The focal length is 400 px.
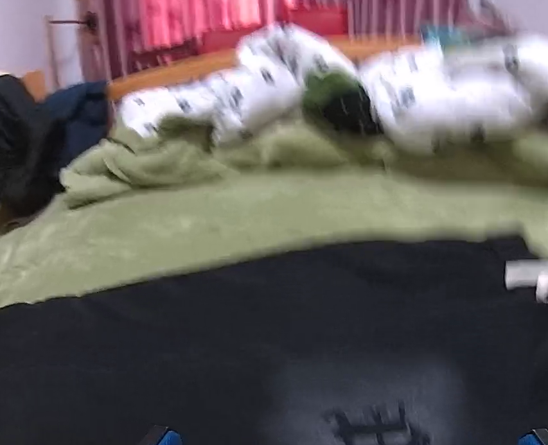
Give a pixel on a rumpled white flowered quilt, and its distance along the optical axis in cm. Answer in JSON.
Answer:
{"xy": [472, 106], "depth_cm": 57.7}

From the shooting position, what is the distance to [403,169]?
712 millimetres

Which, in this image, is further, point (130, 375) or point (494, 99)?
point (494, 99)

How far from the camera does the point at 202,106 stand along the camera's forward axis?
0.783 metres

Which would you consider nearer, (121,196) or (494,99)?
(494,99)

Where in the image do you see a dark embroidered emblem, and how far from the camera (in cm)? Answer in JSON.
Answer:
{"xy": [379, 440], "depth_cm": 22.6}

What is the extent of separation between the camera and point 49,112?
95.6cm

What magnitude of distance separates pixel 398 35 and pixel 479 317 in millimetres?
2288

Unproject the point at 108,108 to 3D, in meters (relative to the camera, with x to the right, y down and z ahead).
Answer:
(-0.486, -0.351, 1.059)

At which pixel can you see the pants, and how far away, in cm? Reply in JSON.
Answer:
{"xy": [215, 369], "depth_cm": 30.0}

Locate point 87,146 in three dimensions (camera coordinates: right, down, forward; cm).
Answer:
(-52.6, -23.9, 102.6)

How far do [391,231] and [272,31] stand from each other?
54.1cm

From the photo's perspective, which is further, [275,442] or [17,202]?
[17,202]

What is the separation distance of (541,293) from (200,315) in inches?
13.53

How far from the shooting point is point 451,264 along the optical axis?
40.6cm

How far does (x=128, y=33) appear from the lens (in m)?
2.156

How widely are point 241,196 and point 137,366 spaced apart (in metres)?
0.430

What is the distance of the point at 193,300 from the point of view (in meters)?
0.432

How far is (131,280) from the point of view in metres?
0.499

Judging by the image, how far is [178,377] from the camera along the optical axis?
11.81 inches
